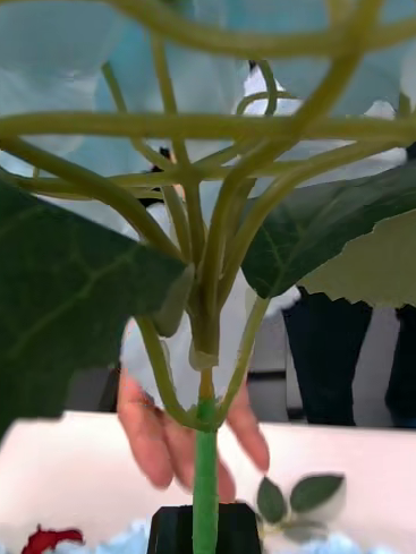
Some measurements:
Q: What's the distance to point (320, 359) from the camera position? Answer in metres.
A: Around 0.890 metres.
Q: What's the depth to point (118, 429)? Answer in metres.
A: 0.662 metres.
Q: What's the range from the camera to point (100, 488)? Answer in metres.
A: 0.591 metres from the camera.
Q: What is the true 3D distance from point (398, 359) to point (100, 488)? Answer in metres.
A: I get 0.803 metres.
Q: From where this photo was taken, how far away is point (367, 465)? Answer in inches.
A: 20.8 inches.
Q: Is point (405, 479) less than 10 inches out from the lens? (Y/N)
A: N
